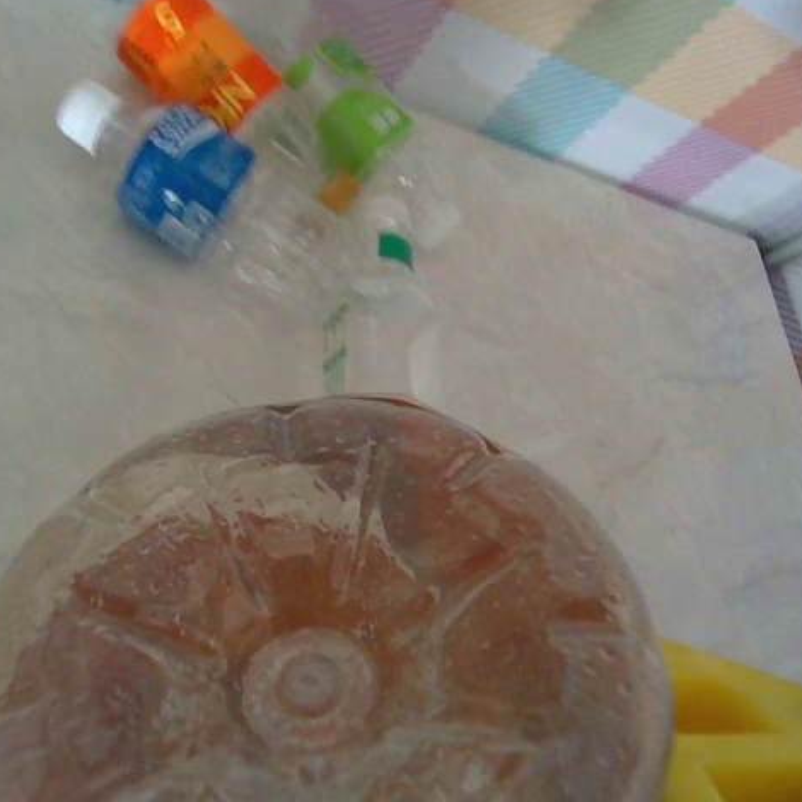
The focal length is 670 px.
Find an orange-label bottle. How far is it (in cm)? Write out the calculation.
Pixel: (180, 46)
Edge pixels: (157, 98), (231, 24)
Span in pixels = sqrt((231 - 157)^2 + (98 - 24)^2) = 105 px
Actual span: about 5.6 cm
Depth = focal length * actual span / span in pixels = 670 * 5.6 / 105 = 35.7 cm
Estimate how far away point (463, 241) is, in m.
0.487
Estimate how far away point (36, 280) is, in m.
0.325
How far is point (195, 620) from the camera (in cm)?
6.1
